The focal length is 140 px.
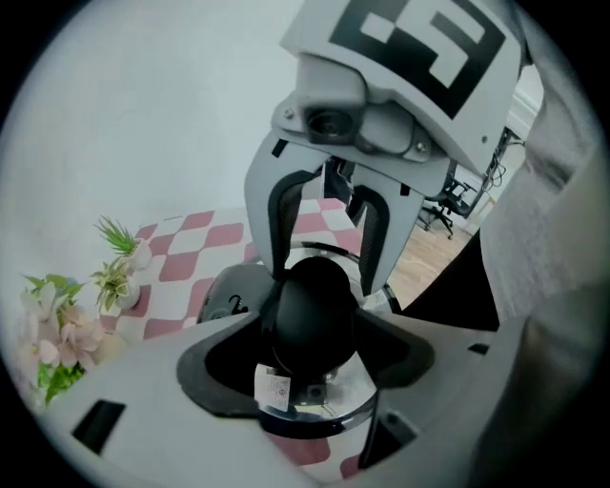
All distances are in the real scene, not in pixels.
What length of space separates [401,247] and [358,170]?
67mm

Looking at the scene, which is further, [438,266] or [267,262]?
[438,266]

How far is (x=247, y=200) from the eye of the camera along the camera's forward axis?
0.102m

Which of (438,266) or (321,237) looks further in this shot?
(438,266)

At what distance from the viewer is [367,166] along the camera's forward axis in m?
0.079

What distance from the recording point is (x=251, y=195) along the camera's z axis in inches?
3.95

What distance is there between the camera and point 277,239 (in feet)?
0.368

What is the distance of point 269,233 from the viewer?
109 mm

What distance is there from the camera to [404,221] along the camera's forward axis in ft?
0.303

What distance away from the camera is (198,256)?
0.230 meters

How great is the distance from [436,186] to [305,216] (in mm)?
259

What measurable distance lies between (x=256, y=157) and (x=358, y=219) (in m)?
1.060

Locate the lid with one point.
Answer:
[336,393]

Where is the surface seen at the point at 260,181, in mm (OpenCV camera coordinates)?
(-33, -43, 96)

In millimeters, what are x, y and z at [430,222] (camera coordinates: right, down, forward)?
(1646, -256, 1550)

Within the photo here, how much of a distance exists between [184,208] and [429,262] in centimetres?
182.8

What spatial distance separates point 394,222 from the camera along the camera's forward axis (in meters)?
0.094

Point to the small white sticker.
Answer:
(277, 387)

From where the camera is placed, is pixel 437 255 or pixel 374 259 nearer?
pixel 374 259
